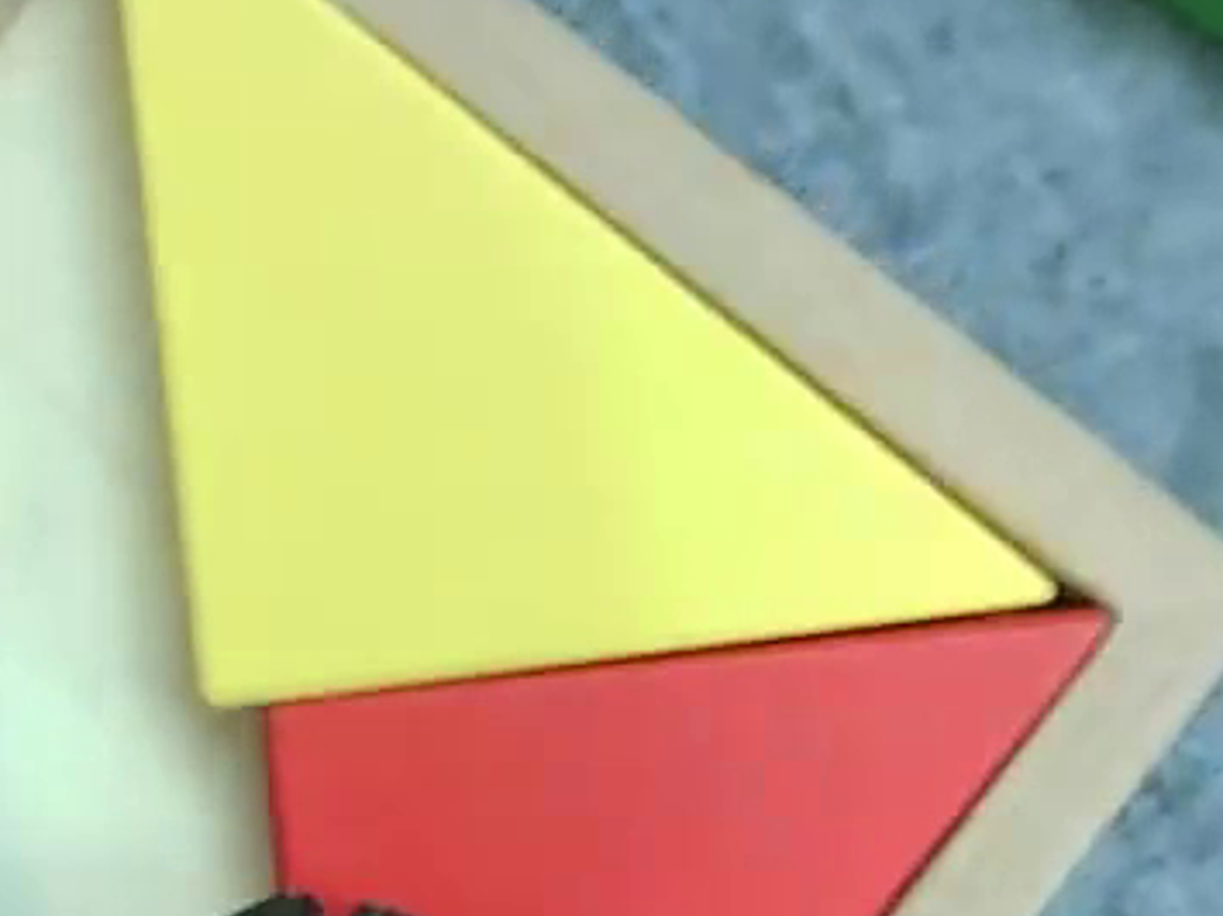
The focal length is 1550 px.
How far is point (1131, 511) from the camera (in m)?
0.114
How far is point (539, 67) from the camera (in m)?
0.115
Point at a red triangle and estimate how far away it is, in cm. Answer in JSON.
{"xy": [673, 838], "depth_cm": 11.7}
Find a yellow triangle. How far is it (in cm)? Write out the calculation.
Pixel: (473, 445)
Edge pixels: (204, 687), (588, 209)
Size in the image = sqrt((588 - 204)^2 + (687 - 209)^2) = 613 px
True size ≈ 4.6 cm
Distance = focal length * true size / size in the image = 1550 * 4.6 / 613 = 11.6 cm
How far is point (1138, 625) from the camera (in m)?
0.114
